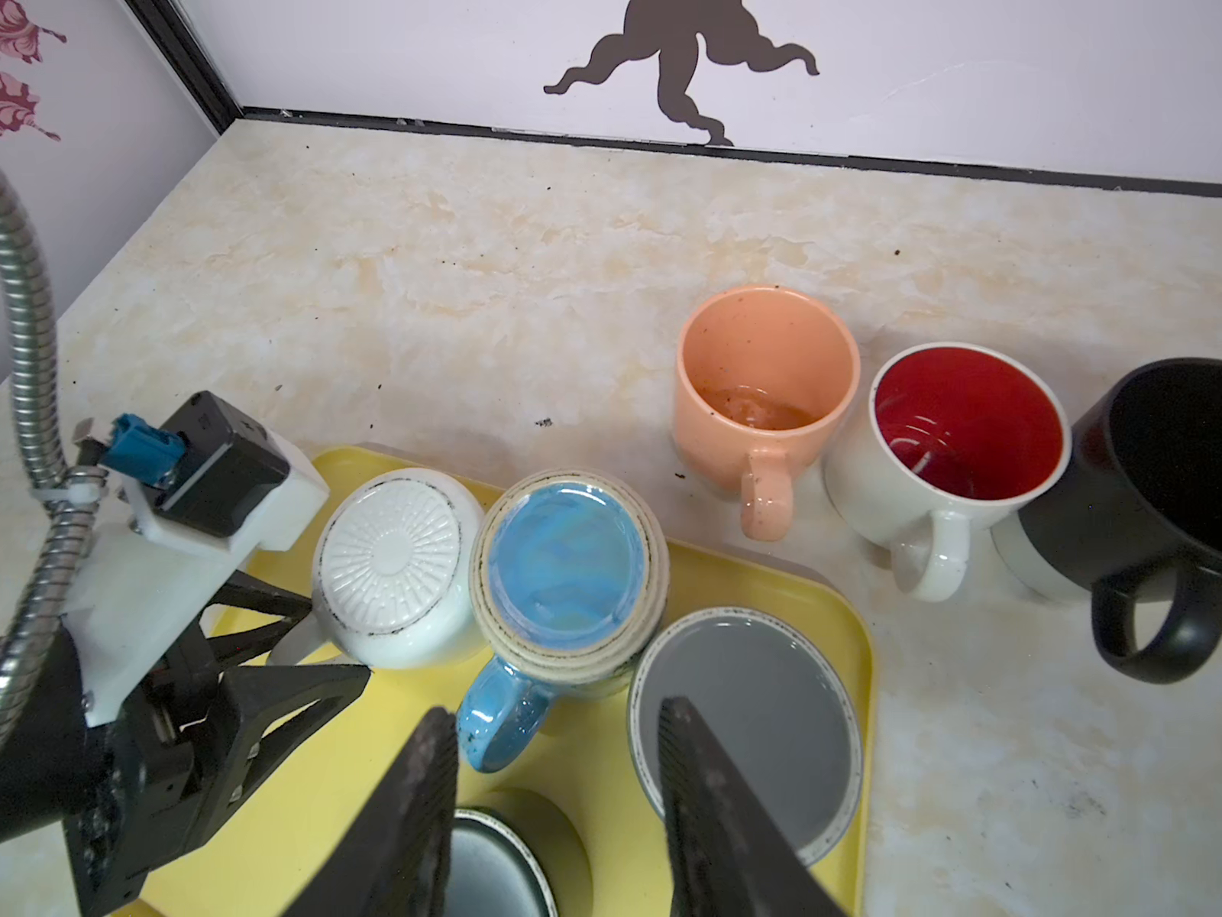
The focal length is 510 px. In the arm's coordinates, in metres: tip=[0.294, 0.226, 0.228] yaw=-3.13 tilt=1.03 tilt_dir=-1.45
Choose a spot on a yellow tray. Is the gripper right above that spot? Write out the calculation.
Yellow tray: at (242, 876)
Where the gripper would land: (620, 757)
Gap right in the image ~ -0.207 m
Gap up in the image ~ -0.050 m
Image right, in the arm's axes = (cos(yaw), sin(yaw)) = (cos(-3.13), sin(-3.13)) = (-1.000, -0.012)
Image up, in the arm's axes = (-sin(yaw), cos(yaw)) = (0.012, -1.000)
Move = gap right * image right + gap up * image up = -0.207 * (-1.000, -0.012) + (-0.050) * (0.012, -1.000) = (0.206, 0.052) m
New position = tip + move = (0.294, 0.226) + (0.206, 0.052) = (0.500, 0.278) m
Length of the move = sqrt(0.206**2 + 0.052**2) = 0.212 m
Lined up (within 0.02 m)? 0.212 >= 0.02, so no
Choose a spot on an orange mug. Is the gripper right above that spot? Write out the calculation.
Orange mug: at (767, 348)
Where the gripper would land: (620, 757)
Gap right in the image ~ 0.108 m
Gap up in the image ~ 0.200 m
Image right, in the arm's axes = (cos(yaw), sin(yaw)) = (cos(-3.13), sin(-3.13)) = (-1.000, -0.012)
Image up, in the arm's axes = (-sin(yaw), cos(yaw)) = (0.012, -1.000)
Move = gap right * image right + gap up * image up = 0.108 * (-1.000, -0.012) + 0.200 * (0.012, -1.000) = (-0.106, -0.201) m
New position = tip + move = (0.294, 0.226) + (-0.106, -0.201) = (0.188, 0.025) m
Length of the move = sqrt((-0.106)**2 + (-0.201)**2) = 0.227 m
Lined up (within 0.02 m)? 0.227 >= 0.02, so no
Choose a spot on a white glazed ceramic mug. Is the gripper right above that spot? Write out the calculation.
White glazed ceramic mug: at (955, 447)
Where the gripper would land: (620, 757)
Gap right in the image ~ 0.212 m
Gap up in the image ~ 0.146 m
Image right, in the arm's axes = (cos(yaw), sin(yaw)) = (cos(-3.13), sin(-3.13)) = (-1.000, -0.012)
Image up, in the arm's axes = (-sin(yaw), cos(yaw)) = (0.012, -1.000)
Move = gap right * image right + gap up * image up = 0.212 * (-1.000, -0.012) + 0.146 * (0.012, -1.000) = (-0.210, -0.149) m
New position = tip + move = (0.294, 0.226) + (-0.210, -0.149) = (0.084, 0.077) m
Length of the move = sqrt((-0.210)**2 + (-0.149)**2) = 0.257 m
Lined up (within 0.02 m)? 0.257 >= 0.02, so no
